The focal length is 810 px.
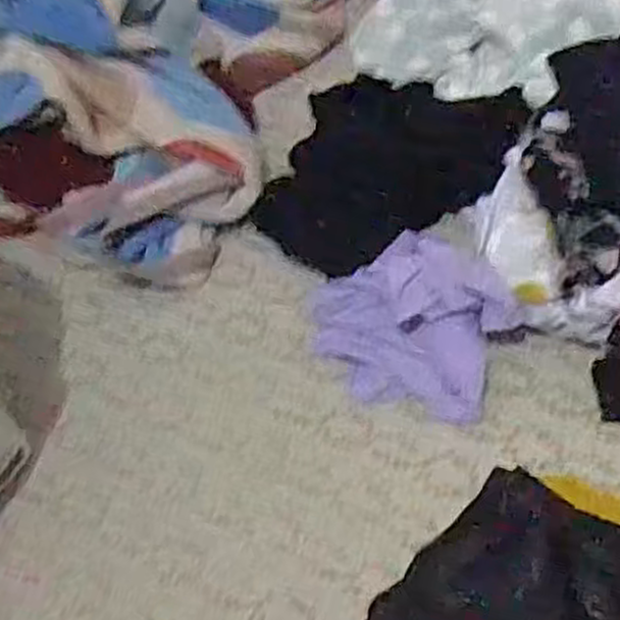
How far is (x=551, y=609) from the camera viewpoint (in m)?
0.600

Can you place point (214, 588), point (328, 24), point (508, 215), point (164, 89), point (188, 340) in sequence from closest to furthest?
point (214, 588)
point (508, 215)
point (188, 340)
point (164, 89)
point (328, 24)

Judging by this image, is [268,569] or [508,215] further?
[508,215]

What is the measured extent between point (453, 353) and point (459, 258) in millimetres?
92

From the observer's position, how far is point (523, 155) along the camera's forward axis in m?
0.765

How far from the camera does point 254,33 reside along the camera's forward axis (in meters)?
1.039

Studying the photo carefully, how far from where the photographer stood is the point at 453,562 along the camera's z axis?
0.644 metres

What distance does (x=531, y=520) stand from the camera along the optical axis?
0.649 m

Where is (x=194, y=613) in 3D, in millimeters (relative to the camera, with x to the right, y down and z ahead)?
(-91, 243, 658)

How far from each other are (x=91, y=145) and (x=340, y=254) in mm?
291

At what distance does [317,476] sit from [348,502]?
0.038 meters

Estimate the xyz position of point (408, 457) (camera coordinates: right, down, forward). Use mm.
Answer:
(88, 130, 710)

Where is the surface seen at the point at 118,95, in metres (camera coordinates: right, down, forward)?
(-0.205, -0.233, 0.914)

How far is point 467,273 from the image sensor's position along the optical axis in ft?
2.460

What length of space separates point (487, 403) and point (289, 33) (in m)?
0.589

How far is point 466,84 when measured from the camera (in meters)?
0.976

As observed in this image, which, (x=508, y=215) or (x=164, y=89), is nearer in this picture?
(x=508, y=215)

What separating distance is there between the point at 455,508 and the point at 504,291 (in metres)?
0.202

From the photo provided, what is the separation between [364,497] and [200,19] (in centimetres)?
61.8

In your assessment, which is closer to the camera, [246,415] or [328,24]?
[246,415]

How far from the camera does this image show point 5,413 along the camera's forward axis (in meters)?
0.711

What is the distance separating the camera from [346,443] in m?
0.733

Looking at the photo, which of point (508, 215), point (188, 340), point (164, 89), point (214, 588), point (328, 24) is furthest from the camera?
point (328, 24)
